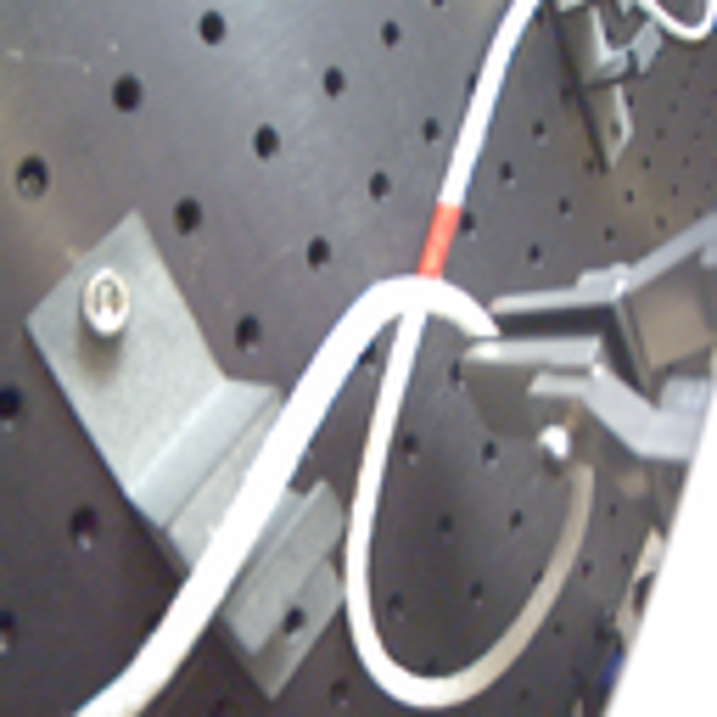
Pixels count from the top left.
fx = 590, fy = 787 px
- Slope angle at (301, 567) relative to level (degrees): 1
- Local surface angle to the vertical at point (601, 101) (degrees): 86
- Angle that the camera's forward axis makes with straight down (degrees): 37
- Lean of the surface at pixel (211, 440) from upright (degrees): 1
